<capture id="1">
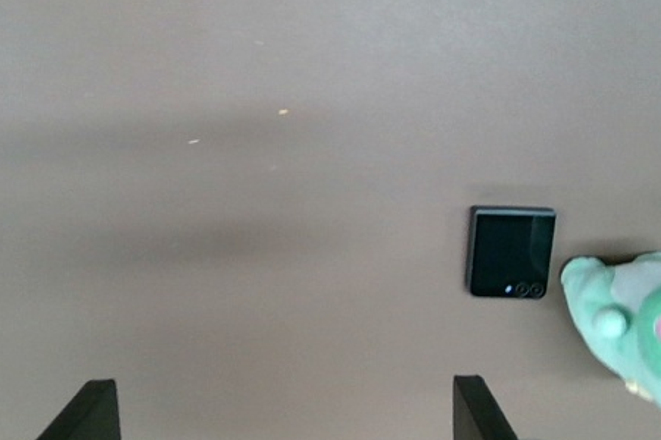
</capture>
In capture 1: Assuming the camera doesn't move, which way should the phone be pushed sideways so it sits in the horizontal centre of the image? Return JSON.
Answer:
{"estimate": "left"}
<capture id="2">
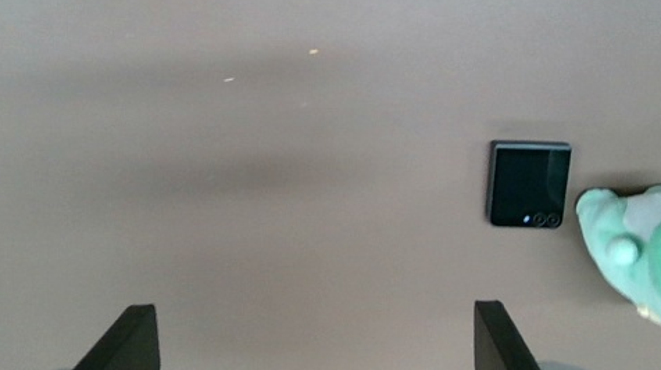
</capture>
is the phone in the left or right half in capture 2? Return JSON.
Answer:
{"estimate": "right"}
